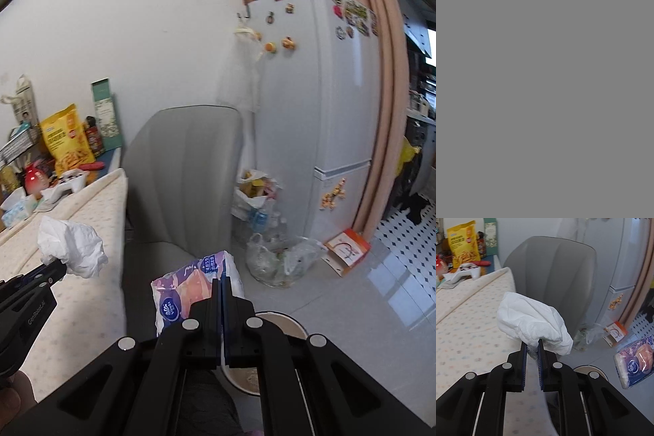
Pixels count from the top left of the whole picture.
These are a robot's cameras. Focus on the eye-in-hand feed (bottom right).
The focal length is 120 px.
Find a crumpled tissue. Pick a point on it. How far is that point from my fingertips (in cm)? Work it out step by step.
Where the fingertips would meet: at (530, 343), depth ≈ 13.1 cm
Crumpled tissue: at (532, 320), depth ≈ 11.9 cm
Ahead = object depth - fingertip depth = 11.9 - 13.1 = -1.2 cm
Right of the fingertips ≈ 0.2 cm
Down from the fingertips ≈ -2.7 cm
Straight-line distance = sqrt(ahead^2 + right^2 + down^2) = sqrt((-1.2)^2 + 0.2^2 + (-2.7)^2) = 3.0 cm
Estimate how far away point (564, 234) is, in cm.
85.4
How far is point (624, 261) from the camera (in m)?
0.563
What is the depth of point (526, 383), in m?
0.179
